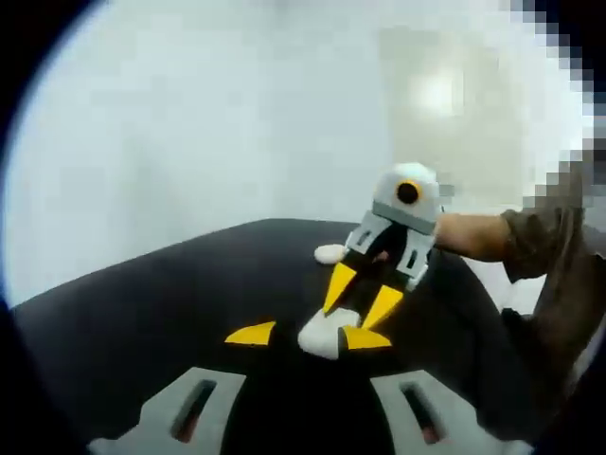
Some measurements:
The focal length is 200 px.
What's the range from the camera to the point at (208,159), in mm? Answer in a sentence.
Measured from the camera, the point at (208,159) is 537 millimetres away.

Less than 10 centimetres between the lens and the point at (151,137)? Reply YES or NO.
NO

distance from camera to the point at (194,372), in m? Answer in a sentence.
In camera coordinates, the point at (194,372) has a depth of 0.054 metres.

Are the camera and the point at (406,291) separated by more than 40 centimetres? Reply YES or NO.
NO

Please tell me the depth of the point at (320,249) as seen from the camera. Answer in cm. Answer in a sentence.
The z-distance from the camera to the point at (320,249) is 34.2 centimetres.

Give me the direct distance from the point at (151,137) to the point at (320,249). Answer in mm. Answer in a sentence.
The segment joining the point at (151,137) and the point at (320,249) has a length of 507 millimetres.

